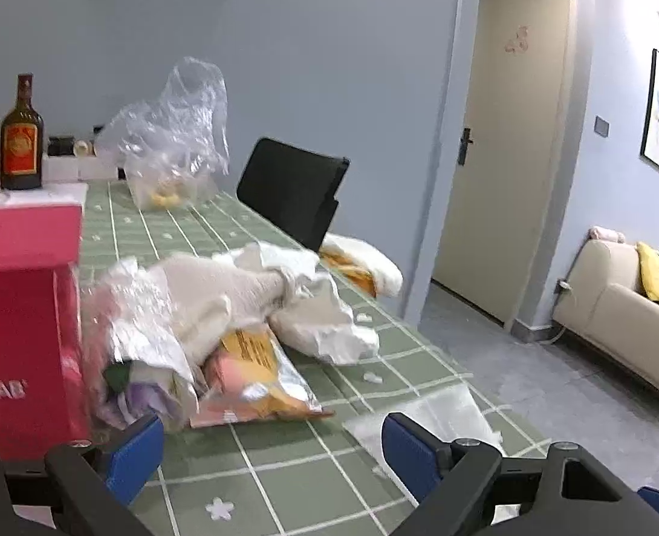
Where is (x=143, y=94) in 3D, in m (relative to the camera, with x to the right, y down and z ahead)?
(-0.430, -0.429, 0.962)

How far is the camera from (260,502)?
0.197 m

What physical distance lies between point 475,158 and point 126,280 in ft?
8.976

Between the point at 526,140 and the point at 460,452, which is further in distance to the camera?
the point at 526,140

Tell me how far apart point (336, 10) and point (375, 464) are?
1219 mm

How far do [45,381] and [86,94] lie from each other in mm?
971

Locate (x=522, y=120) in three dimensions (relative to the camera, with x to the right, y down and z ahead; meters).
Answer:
(1.116, -0.856, 2.318)

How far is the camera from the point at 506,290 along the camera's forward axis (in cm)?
246.2

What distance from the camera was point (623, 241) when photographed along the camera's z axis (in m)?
2.441

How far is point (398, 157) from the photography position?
140.2cm

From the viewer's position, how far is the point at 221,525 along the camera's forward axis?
178 millimetres

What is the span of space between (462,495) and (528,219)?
2518mm

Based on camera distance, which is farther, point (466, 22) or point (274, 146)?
point (466, 22)

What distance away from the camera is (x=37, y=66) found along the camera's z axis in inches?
31.63

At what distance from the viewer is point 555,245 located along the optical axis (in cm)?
216.4

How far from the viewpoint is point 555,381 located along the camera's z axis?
1.937m

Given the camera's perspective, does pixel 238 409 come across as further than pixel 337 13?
No

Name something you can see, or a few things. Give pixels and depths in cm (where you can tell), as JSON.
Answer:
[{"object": "puffed-up clear bag", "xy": [174, 152]}, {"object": "brown bottle", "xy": [21, 140], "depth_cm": 71.7}, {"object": "orange snack packet", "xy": [259, 370], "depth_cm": 26.3}]
